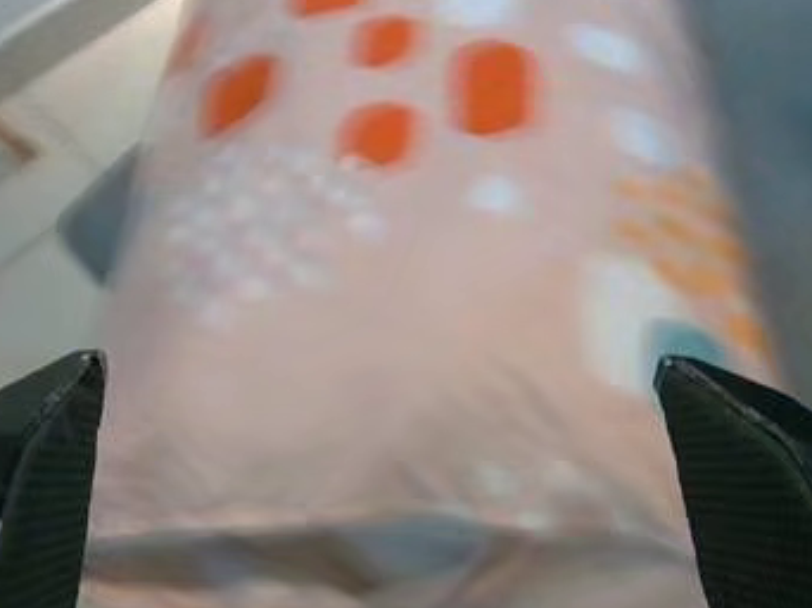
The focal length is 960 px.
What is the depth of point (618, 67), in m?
0.572
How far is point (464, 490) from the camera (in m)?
0.430
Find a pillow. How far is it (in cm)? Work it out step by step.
Position in the image: (426, 174)
Endpoints: (129, 218), (749, 264)
Span in the image = √((749 − 129)² + (264 − 218)²) = 622 px
True span ≈ 35.9 cm
Depth = focal length × true span / span in the image = 960 × 35.9 / 622 = 55.4 cm
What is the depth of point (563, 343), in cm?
43.5
